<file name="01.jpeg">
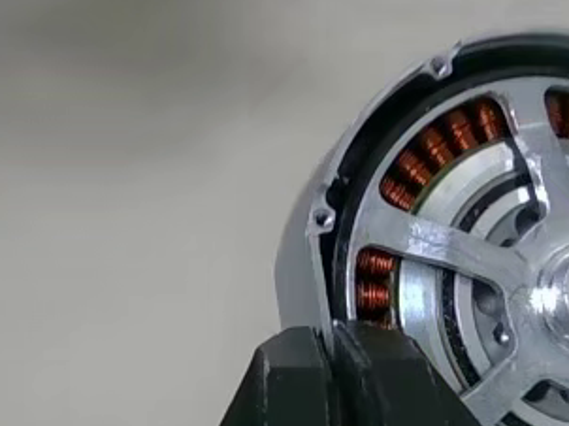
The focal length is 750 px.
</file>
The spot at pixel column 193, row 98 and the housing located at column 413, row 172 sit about 5.4 cm from each other.
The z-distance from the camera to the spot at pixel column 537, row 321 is 12.0 cm.
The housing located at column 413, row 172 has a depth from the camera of 13.0 cm.
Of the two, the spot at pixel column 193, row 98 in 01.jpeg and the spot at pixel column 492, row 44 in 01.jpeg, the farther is the spot at pixel column 193, row 98 in 01.jpeg.
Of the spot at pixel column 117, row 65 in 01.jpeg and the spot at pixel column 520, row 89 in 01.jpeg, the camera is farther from the spot at pixel column 117, row 65 in 01.jpeg.
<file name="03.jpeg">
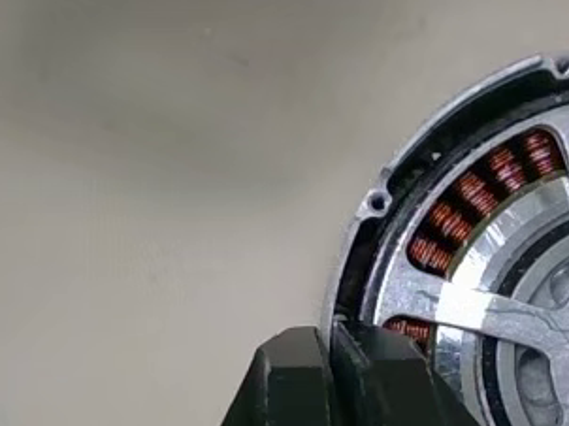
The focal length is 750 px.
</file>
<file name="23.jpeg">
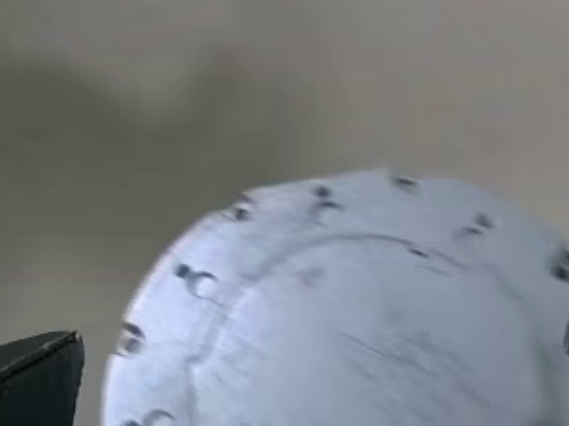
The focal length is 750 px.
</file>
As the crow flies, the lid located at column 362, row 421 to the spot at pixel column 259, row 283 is 2.7 cm.
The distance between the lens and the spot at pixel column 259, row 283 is 11.7 cm.
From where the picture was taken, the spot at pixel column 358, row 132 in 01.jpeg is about 13.1 cm away.
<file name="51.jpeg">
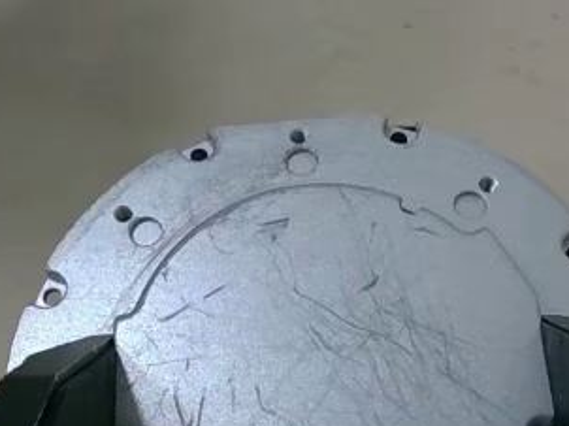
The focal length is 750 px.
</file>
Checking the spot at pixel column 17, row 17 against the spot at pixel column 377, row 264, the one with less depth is the spot at pixel column 377, row 264.
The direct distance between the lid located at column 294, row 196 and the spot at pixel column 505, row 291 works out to 3.1 cm.
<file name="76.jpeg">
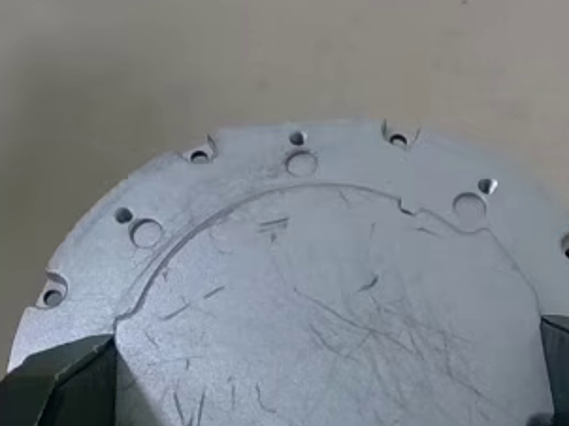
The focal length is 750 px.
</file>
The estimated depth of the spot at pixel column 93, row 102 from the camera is 16.4 cm.
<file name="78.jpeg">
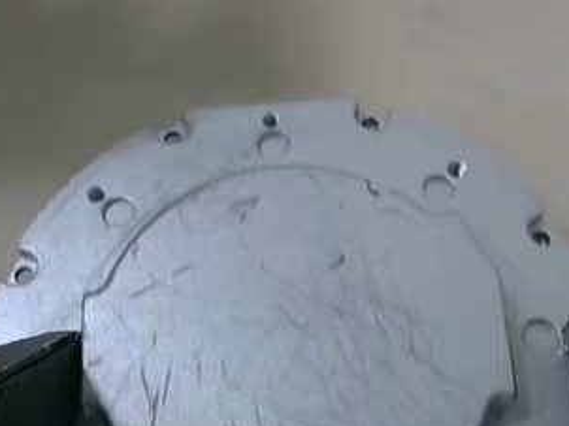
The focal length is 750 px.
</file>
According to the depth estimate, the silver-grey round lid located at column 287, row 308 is 9.8 cm from the camera.
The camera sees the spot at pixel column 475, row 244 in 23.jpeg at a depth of 11.8 cm.
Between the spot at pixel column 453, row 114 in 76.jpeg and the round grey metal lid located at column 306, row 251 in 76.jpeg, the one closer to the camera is the round grey metal lid located at column 306, row 251 in 76.jpeg.
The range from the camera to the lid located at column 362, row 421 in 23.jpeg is 10.6 cm.
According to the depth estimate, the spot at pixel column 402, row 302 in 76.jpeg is 9.9 cm from the camera.
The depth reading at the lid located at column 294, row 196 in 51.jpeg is 10.6 cm.
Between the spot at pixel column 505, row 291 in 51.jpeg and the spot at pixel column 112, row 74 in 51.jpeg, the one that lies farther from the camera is the spot at pixel column 112, row 74 in 51.jpeg.
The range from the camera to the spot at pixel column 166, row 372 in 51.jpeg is 9.5 cm.
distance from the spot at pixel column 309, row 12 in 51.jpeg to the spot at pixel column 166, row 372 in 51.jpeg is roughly 10.4 cm
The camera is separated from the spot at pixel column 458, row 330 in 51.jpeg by 9.7 cm.
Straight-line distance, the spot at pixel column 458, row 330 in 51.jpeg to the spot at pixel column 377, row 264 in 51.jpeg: 1.4 cm.
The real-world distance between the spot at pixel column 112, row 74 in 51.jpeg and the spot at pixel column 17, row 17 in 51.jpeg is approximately 2.8 cm.
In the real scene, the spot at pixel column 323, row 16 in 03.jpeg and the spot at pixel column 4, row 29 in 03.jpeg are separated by 6.3 cm, point to point.
